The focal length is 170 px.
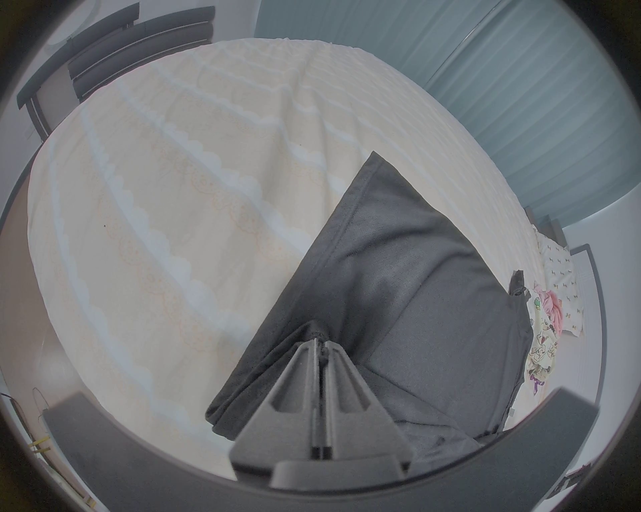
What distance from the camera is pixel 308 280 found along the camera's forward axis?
4.77 inches

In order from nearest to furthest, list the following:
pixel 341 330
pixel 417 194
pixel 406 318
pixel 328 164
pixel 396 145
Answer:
1. pixel 341 330
2. pixel 406 318
3. pixel 328 164
4. pixel 417 194
5. pixel 396 145

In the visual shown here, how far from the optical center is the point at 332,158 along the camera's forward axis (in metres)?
0.169

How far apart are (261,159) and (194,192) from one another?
0.205 feet

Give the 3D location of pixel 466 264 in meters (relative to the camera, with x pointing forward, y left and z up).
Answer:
(0.196, -0.204, -0.011)

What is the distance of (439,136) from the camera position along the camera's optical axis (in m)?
0.341

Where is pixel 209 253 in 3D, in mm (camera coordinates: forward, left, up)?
(106, 75, 2)

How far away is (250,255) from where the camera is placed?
0.381 feet

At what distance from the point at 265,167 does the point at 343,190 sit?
0.245ft

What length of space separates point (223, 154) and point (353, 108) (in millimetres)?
230

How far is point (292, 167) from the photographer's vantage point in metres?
0.149

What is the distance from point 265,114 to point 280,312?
0.205m

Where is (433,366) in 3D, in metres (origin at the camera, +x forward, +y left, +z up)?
(0.136, -0.113, -0.109)

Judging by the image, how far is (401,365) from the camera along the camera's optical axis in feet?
0.410

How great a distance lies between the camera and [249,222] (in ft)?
0.394

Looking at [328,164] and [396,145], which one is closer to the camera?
[328,164]

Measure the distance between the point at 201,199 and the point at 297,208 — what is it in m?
0.077

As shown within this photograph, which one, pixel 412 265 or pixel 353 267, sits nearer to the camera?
pixel 353 267

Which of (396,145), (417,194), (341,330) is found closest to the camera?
(341,330)

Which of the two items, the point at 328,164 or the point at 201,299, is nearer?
the point at 201,299

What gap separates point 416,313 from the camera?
145 mm

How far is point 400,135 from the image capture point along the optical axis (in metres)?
0.249

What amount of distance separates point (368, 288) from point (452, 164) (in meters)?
0.386
